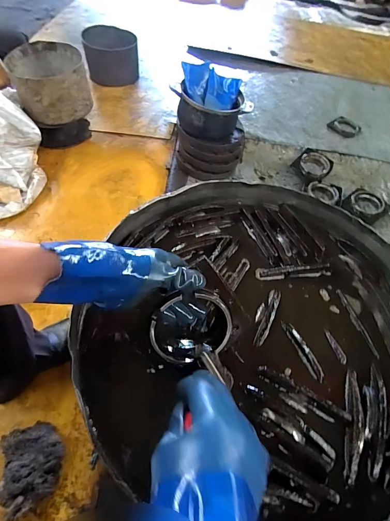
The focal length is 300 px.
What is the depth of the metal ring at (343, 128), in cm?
157.8
